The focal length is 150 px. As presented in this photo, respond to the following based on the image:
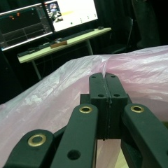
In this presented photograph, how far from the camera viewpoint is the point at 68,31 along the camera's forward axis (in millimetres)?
1875

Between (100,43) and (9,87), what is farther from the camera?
(100,43)

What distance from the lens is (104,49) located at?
7.040ft

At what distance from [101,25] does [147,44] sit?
36.63 inches

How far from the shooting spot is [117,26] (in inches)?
80.93

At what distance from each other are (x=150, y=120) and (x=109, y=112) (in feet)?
0.081

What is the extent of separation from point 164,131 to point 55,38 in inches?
74.48

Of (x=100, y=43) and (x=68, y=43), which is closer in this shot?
(x=68, y=43)

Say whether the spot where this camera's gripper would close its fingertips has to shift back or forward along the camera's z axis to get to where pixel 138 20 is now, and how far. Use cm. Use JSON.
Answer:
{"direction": "forward", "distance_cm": 119.3}

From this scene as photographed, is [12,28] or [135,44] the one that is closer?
[12,28]

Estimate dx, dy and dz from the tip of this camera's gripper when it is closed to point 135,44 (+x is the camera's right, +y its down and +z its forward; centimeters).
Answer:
(64.7, -51.4, 180.4)

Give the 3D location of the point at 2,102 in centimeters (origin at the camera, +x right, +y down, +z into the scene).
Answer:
(-87.3, 20.0, 166.2)

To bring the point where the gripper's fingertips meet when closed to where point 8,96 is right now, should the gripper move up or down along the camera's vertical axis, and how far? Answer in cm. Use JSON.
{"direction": "down", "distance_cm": 11.9}

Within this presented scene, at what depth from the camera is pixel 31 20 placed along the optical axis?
1674mm

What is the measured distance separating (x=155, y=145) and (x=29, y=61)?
1.450 metres

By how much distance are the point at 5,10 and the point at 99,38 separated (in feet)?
3.906

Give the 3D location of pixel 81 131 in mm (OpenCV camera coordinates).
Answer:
(-1, 19, 60)

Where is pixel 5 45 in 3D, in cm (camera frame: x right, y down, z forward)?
(-81.2, -39.5, 159.9)

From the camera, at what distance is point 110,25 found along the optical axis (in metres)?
2.189

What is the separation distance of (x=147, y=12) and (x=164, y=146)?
140.7 cm

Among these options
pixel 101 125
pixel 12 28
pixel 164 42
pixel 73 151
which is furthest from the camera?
pixel 12 28

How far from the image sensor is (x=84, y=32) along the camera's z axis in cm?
178.7

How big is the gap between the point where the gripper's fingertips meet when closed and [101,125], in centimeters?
3.2

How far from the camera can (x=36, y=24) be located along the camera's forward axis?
1.699 meters

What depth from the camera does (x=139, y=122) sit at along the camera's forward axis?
0.211 ft

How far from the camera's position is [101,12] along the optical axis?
6.834 ft

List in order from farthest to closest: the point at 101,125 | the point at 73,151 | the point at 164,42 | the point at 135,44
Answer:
the point at 135,44
the point at 164,42
the point at 101,125
the point at 73,151
